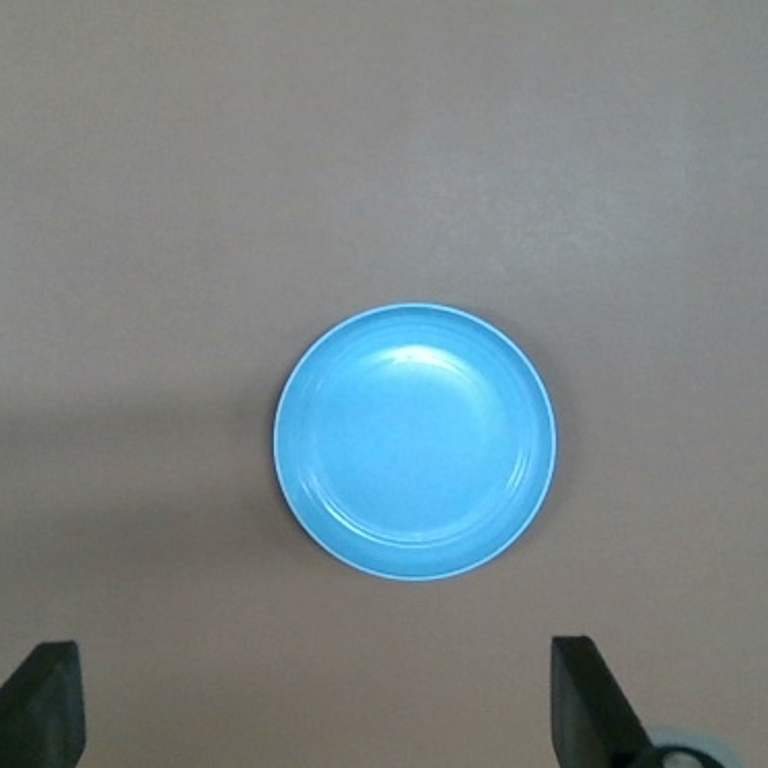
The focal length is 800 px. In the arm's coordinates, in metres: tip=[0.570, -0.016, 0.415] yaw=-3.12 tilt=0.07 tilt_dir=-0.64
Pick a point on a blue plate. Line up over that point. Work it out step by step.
Blue plate: pixel (414, 419)
Going straight down, the gripper lands at: (383, 400)
Gap right in the image ≈ 0.022 m
Gap up in the image ≈ -0.013 m
Image right, in the arm's axes = (cos(yaw), sin(yaw)) = (cos(-3.12), sin(-3.12)) = (-1.000, -0.022)
Image up, in the arm's axes = (-sin(yaw), cos(yaw)) = (0.022, -1.000)
Move = gap right · image right + gap up · image up = 0.022 · (-1.000, -0.022) + (-0.013) · (0.022, -1.000) = (-0.022, 0.013) m
New position = tip + move = (0.570, -0.016) + (-0.022, 0.013) = (0.548, -0.003) m
Length of the move = √((-0.022)² + 0.013²) = 0.026 m
Lined up before moving (within 0.02 m)? 0.026 ≥ 0.02, so no
